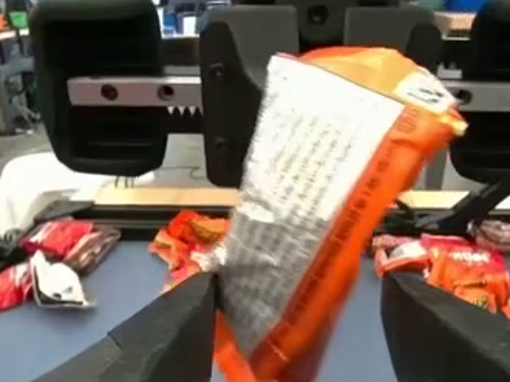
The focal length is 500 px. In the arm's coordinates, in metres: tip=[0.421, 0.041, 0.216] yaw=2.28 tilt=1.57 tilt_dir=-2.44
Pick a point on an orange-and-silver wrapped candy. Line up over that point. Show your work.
Orange-and-silver wrapped candy: pixel (326, 211)
Where the gripper would land: (299, 302)
Offset right in the picture ≈ 0.005 m
Offset up in the picture ≈ -0.008 m (as if seen from straight overhead; perspective puts the point's pixel above the landing spot)
Picture right, in the arm's axes = (cos(yaw), sin(yaw)) = (cos(2.28), sin(2.28)) = (-0.651, 0.759)
Picture up, in the arm's axes = (-sin(yaw), cos(yaw)) = (-0.759, -0.651)
Move = offset right · picture right + offset up · picture up = 0.005 · (-0.651, 0.759) + (-0.008) · (-0.759, -0.651) = (0.003, 0.009) m
New position = tip + move = (0.421, 0.041) + (0.003, 0.009) = (0.424, 0.050) m
Distance to move = √(0.003² + 0.009²) = 0.009 m
Lined up to begin with (within 0.02 m)? 0.009 < 0.02, so yes
